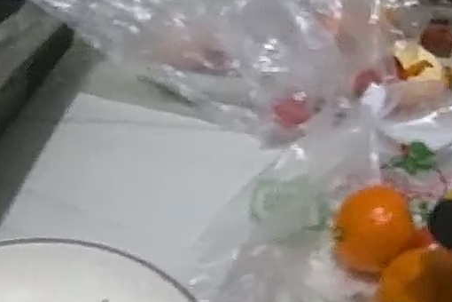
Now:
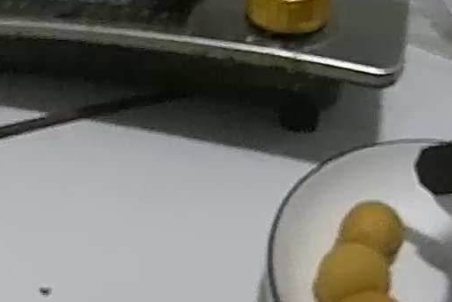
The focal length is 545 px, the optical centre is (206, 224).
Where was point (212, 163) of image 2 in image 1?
out of view
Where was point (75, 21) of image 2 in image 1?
out of view
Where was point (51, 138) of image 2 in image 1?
out of view
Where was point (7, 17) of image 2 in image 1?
out of view
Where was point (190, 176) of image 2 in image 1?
out of view
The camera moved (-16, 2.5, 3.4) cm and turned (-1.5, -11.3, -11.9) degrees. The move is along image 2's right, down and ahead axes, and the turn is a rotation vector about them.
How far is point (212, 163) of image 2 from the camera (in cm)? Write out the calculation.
Match in image 1: out of view, so can't triangulate
Depth by eye ≈ 27.4 cm
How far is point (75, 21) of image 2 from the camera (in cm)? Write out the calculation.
Match in image 1: out of view, so can't triangulate
Depth by eye ≈ 26.1 cm
